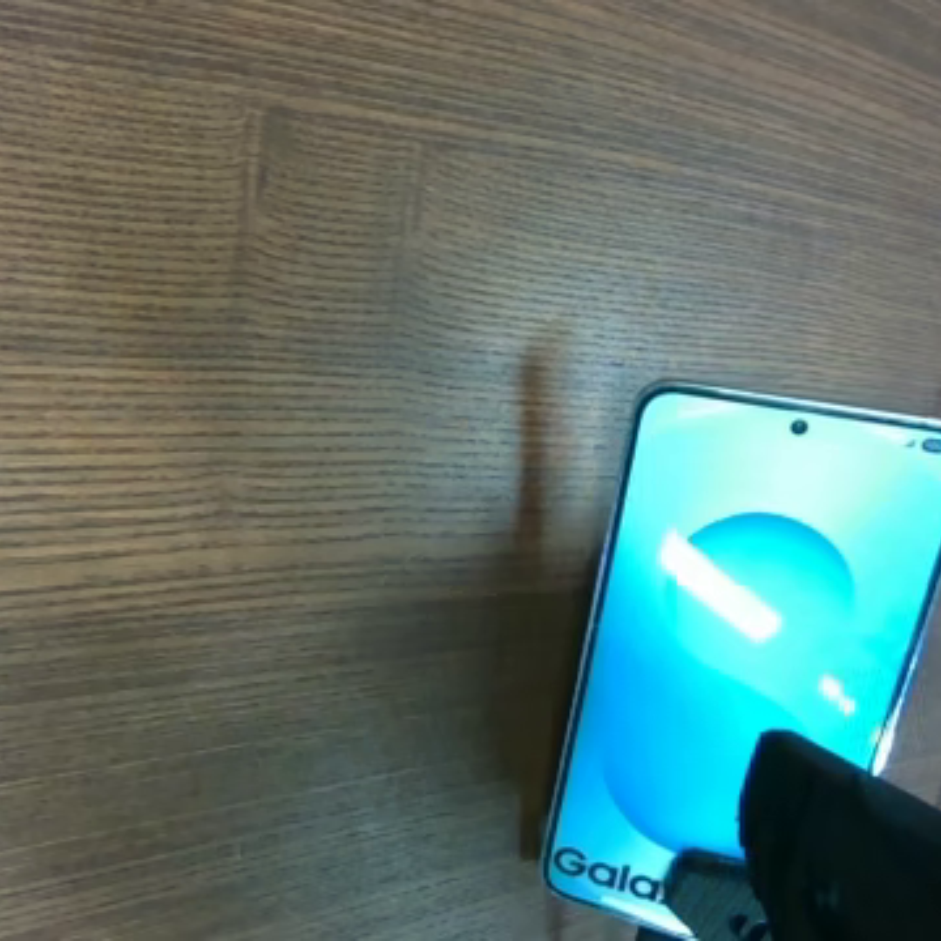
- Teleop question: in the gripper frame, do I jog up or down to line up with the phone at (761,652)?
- down
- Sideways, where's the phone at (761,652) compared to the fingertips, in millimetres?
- right by 99 millimetres
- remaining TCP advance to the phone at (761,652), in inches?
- 3.5 inches
